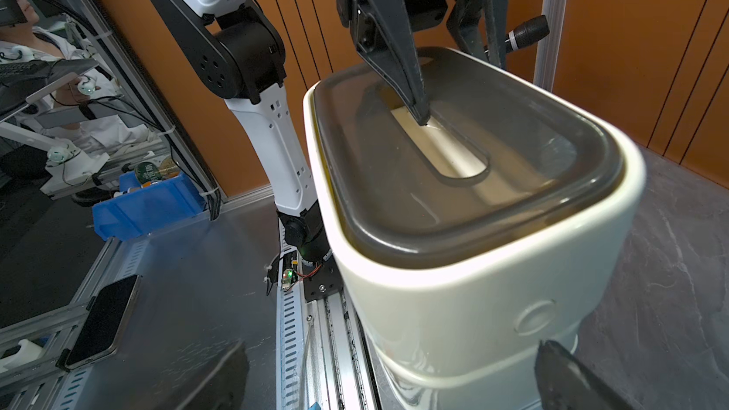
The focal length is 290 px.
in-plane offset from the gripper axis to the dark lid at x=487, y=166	3.8 centimetres to the right, 4.3 centimetres up
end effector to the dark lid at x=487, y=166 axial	4.9 centimetres
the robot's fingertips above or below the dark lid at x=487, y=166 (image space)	below
